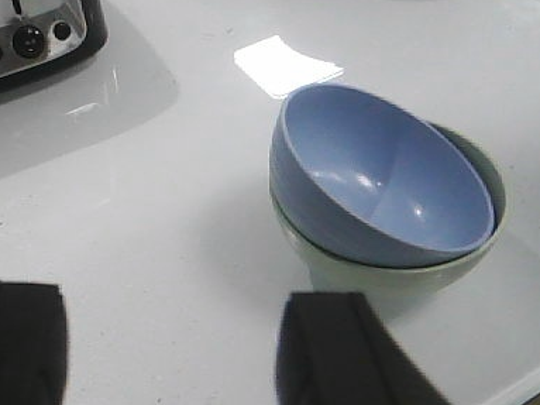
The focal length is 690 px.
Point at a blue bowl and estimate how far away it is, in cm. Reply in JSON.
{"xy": [370, 184], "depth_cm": 45.4}
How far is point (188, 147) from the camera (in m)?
0.54
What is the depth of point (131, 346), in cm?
41.0
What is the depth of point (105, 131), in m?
0.56
